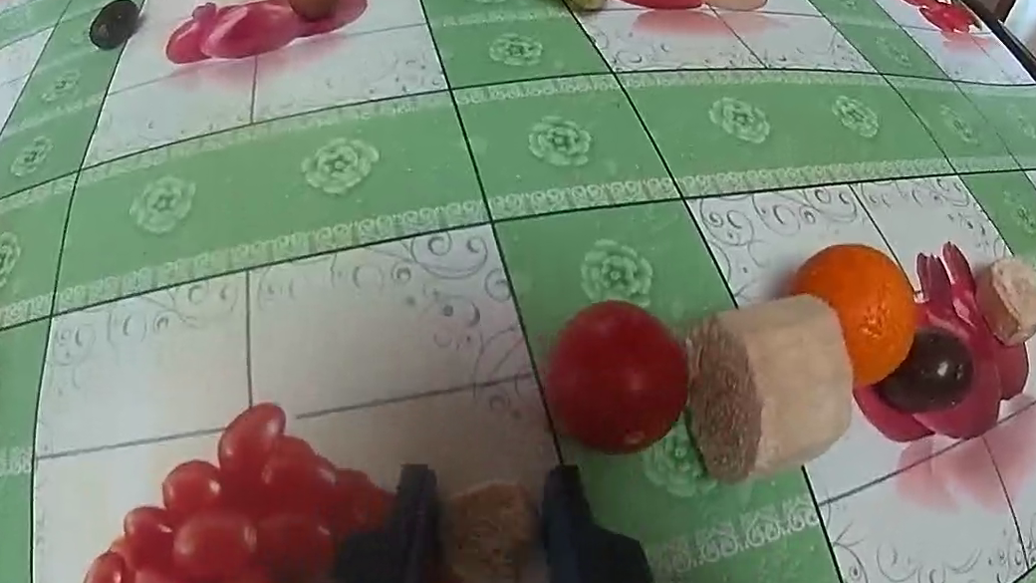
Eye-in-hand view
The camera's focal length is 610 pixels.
Q1. How wide should I open the fingers to get around the tomato at (615, 371), in cm?
A1. 2.9

